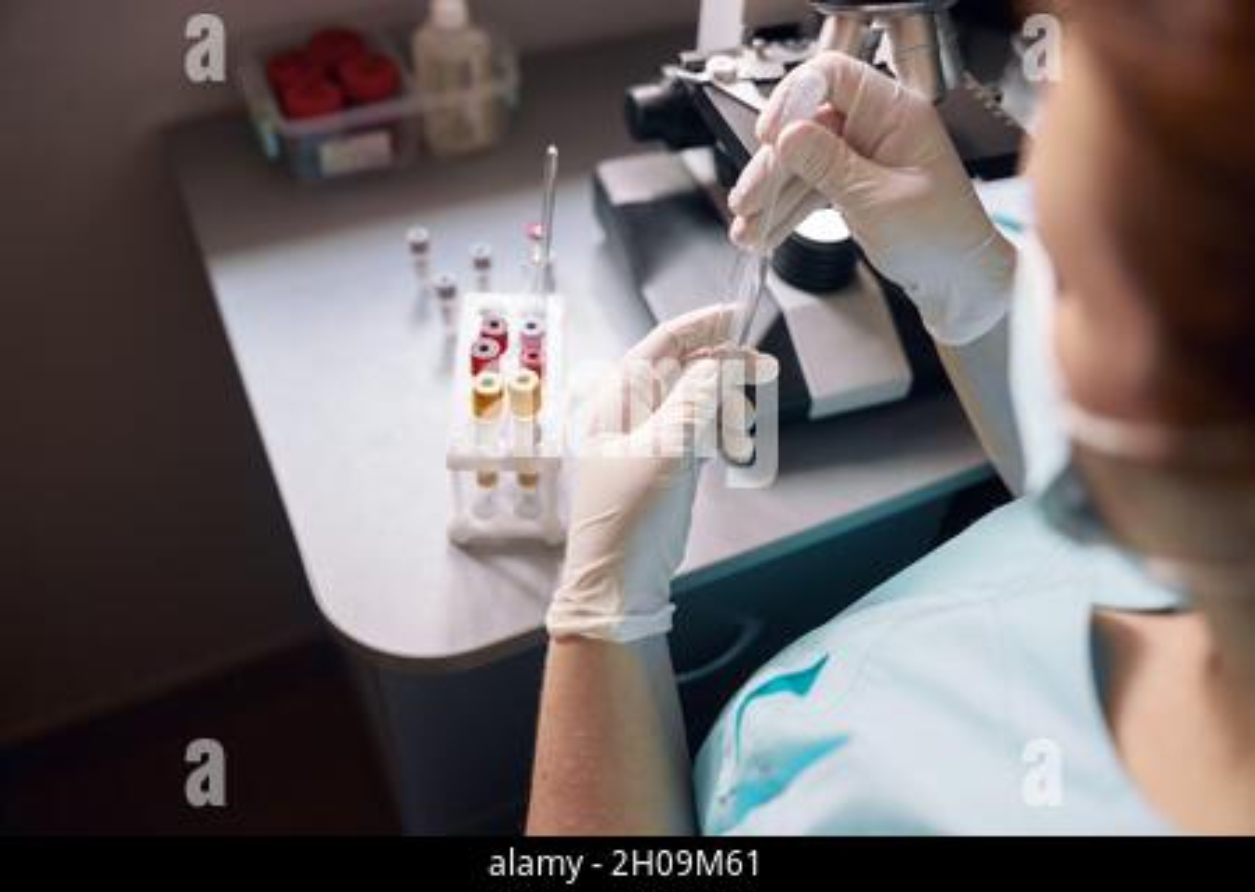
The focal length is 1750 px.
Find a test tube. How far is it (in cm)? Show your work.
Pixel: (759, 260)
Edge pixels: (734, 341), (810, 71)
Apparent size = √((810 - 734)² + (341 - 71)²) = 280 px
Real size ≈ 14.1 cm
Depth = focal length · real size / apparent size = 1750 · 14.1 / 280 = 88.1 cm
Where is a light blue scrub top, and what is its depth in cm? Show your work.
Pixel: (941, 701)
Edge pixels: (701, 795), (1175, 606)
Apparent size = √((1175 - 701)² + (795 - 606)²) = 510 px
Real size ≈ 22.2 cm
Depth = focal length · real size / apparent size = 1750 · 22.2 / 510 = 76.2 cm
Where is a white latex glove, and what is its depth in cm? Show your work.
Pixel: (645, 478)
Edge pixels: (589, 636), (706, 308)
Apparent size = √((706 - 589)² + (636 - 308)²) = 348 px
Real size ≈ 16.5 cm
Depth = focal length · real size / apparent size = 1750 · 16.5 / 348 = 83.0 cm
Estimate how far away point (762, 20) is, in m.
0.94
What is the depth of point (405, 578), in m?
0.85
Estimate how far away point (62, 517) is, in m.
1.18
